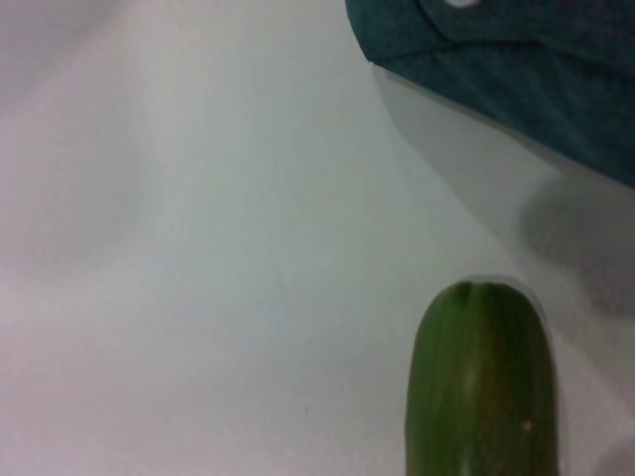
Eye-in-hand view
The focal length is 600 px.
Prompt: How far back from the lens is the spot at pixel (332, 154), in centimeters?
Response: ~21.9 centimeters

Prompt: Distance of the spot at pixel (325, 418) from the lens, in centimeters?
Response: ~21.1 centimeters

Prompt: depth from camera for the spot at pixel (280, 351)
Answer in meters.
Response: ~0.215 meters

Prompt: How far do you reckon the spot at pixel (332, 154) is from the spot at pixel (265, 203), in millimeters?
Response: ~31 millimeters

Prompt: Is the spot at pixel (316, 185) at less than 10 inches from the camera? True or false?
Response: True

